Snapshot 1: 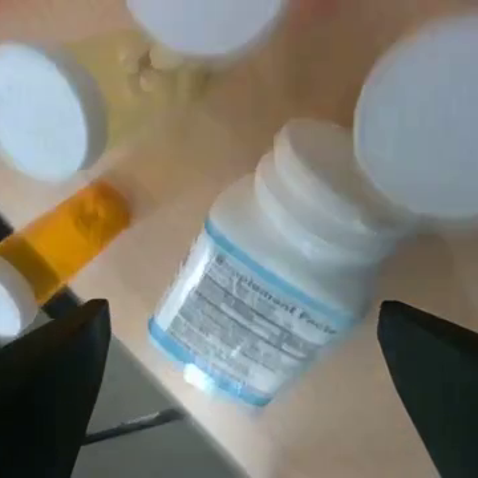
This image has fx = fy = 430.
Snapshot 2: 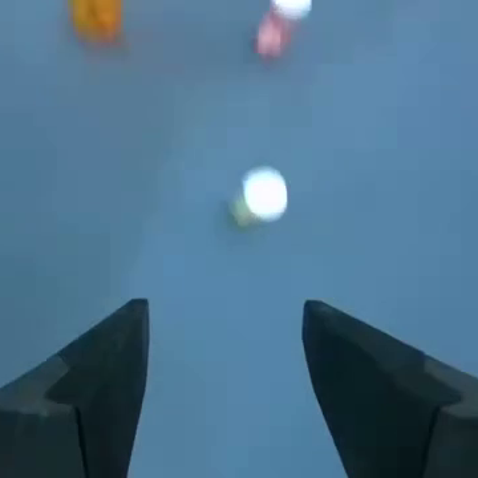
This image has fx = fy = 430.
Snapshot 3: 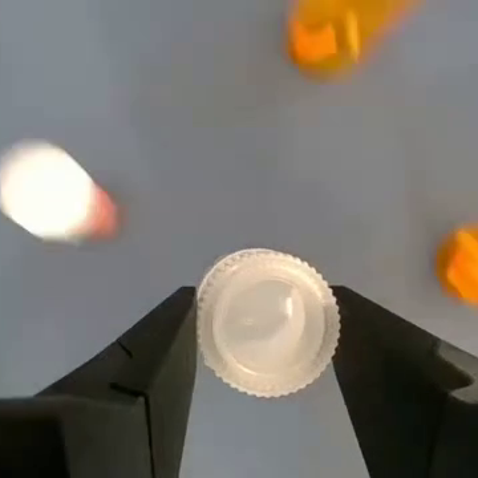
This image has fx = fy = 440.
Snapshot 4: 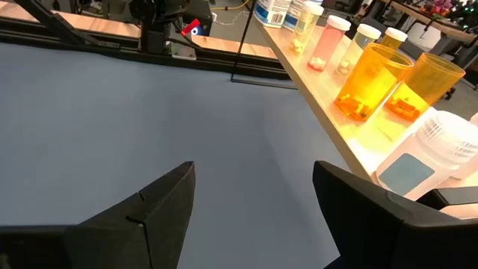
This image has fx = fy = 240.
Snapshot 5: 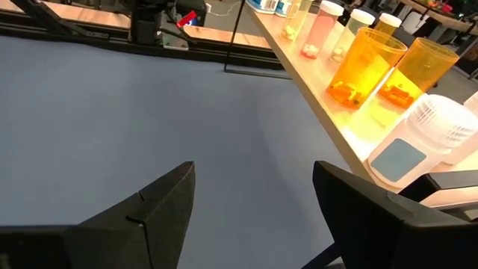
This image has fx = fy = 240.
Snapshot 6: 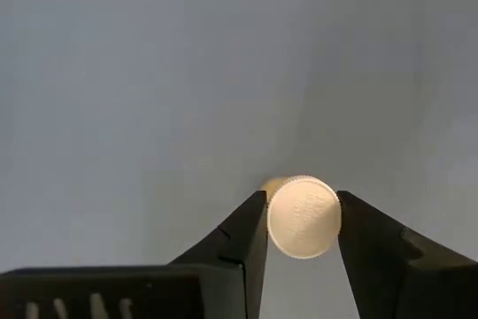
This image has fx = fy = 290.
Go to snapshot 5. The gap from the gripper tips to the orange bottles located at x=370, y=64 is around 16.6 centimeters.
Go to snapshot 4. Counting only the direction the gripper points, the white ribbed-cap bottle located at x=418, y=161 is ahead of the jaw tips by 4.3 centimeters.
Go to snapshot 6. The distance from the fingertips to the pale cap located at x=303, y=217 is 1.6 centimeters.
